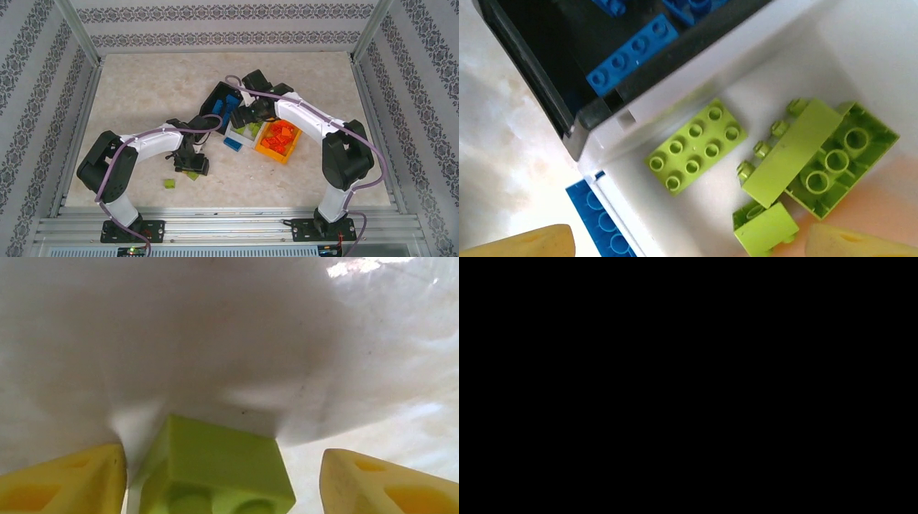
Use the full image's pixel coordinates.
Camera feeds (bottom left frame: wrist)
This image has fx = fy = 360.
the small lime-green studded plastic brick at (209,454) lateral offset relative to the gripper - left 0.4cm
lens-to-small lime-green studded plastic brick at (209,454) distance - 8.4cm
